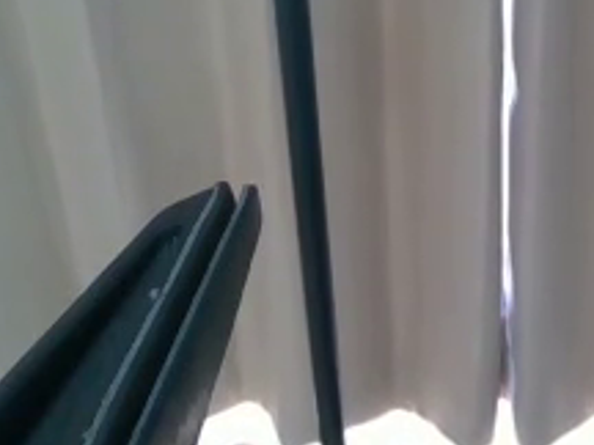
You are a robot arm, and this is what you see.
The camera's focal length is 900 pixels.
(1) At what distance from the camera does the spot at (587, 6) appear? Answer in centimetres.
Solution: ~78.4 centimetres.
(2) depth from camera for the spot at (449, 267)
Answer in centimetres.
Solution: ~95.1 centimetres.
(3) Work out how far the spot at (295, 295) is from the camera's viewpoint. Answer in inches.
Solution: ~38.5 inches.
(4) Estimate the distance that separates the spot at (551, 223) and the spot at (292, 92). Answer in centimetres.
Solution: ~38.6 centimetres.
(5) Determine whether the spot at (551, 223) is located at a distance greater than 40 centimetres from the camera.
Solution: Yes.
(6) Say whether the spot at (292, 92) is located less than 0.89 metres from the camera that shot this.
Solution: Yes.
